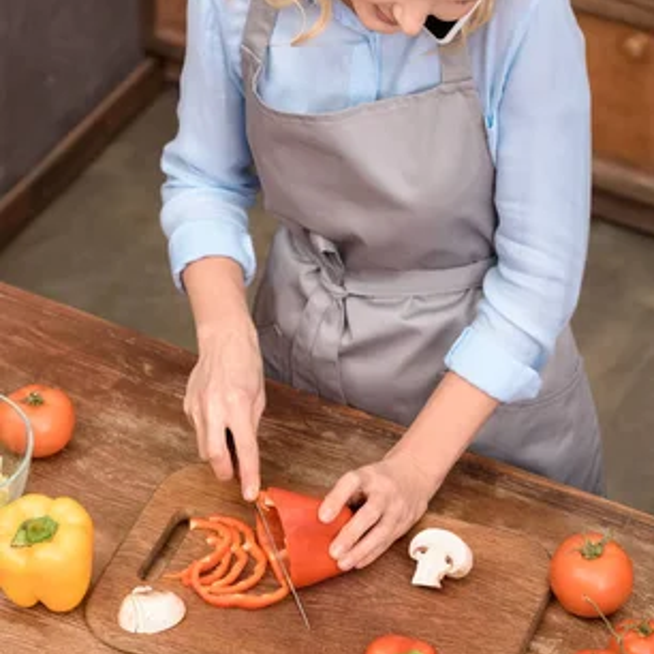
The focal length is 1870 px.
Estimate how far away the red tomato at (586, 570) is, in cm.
194.6
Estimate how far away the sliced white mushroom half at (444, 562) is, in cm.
199.1
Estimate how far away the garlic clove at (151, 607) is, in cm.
194.9
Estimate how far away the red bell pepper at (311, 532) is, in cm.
198.3
